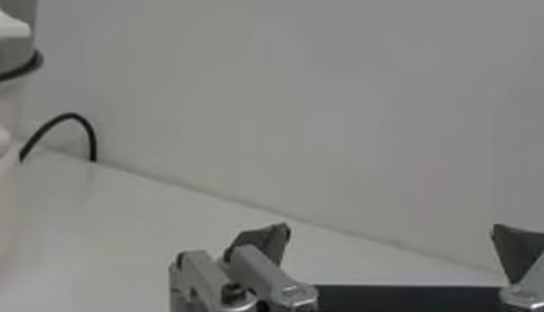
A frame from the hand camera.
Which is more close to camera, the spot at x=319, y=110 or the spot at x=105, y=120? the spot at x=319, y=110
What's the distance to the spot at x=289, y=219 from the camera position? 57.7cm
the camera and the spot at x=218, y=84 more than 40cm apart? yes
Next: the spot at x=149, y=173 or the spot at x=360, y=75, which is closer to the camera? the spot at x=360, y=75
